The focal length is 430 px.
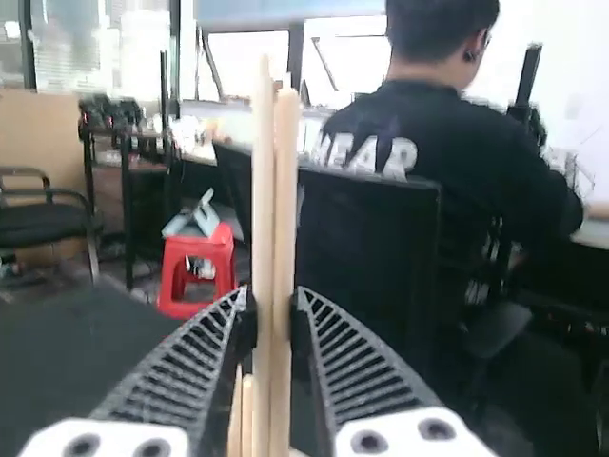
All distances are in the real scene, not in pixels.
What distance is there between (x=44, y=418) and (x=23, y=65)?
3039 mm

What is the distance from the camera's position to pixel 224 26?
9.876ft

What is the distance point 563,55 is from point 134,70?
2.651m

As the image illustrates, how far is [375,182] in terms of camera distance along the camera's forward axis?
0.646 meters

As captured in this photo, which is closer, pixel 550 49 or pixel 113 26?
pixel 550 49

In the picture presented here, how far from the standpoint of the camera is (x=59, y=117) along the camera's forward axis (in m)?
2.298

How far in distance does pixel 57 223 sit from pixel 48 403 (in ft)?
5.528

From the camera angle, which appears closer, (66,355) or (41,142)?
(66,355)

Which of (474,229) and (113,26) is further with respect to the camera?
(113,26)

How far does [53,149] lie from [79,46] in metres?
1.021

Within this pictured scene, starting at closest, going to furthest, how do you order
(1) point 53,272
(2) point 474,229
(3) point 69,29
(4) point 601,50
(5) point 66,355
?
(5) point 66,355 < (2) point 474,229 < (4) point 601,50 < (1) point 53,272 < (3) point 69,29

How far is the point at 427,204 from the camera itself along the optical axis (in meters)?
0.603

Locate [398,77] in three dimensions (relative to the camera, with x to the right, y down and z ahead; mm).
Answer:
(171, -251, 750)

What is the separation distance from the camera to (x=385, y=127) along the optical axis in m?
0.713

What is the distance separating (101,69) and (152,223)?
4.343 ft

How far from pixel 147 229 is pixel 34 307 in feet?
6.198

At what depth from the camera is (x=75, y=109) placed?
92.32 inches

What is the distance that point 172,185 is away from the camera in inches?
93.45

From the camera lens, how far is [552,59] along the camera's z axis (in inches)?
75.19

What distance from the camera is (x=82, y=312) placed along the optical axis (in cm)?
61.3

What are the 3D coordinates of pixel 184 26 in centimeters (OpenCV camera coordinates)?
(-82.1, -140.4, 309.9)

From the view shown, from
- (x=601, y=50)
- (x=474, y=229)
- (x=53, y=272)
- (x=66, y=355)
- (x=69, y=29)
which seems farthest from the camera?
(x=69, y=29)

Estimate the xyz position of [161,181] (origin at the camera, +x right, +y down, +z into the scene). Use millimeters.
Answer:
(-757, -228, 2375)
